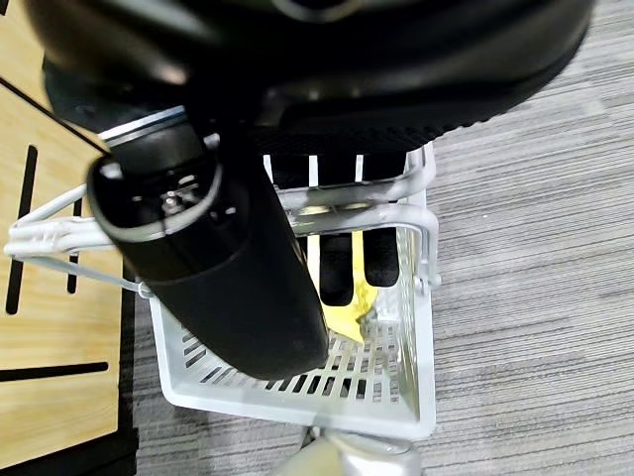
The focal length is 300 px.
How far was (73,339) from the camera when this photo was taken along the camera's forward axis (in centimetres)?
48.3

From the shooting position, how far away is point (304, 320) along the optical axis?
7.7 centimetres

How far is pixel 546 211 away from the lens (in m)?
0.60

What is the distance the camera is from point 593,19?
28.12 inches

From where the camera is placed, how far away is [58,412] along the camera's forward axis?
430 mm

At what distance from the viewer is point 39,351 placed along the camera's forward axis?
0.42m

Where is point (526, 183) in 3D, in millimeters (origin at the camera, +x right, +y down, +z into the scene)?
(440, -133, 622)

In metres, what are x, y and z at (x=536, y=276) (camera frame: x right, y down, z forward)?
(0.419, 0.054, 0.566)

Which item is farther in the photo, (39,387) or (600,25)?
(600,25)

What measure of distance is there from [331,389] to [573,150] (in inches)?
27.84

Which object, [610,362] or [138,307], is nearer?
[610,362]

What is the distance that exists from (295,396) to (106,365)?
421 mm

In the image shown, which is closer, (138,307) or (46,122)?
(46,122)

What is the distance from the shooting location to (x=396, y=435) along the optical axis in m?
0.27

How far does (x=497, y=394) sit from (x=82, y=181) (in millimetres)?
863

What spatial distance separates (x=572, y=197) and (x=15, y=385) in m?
0.98

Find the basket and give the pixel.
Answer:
(296, 388)

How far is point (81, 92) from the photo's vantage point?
48mm
